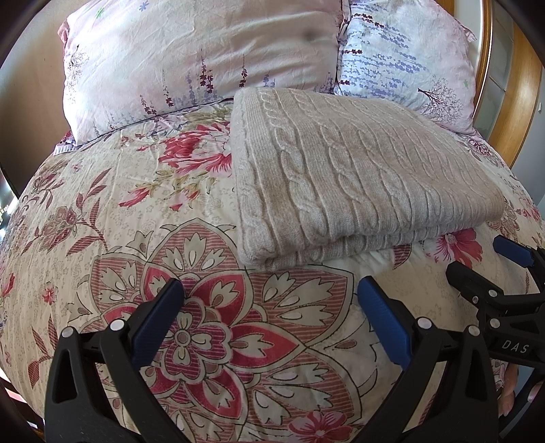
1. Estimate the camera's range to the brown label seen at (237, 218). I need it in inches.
The camera can't see the brown label from here.
2. Please give distance of the floral bedspread seen at (136, 239) from the spot at (178, 386). I need it in inches.
Around 4.2in
3. Report the depth value at the spot at (192, 119). I need it in inches.
Around 9.9in
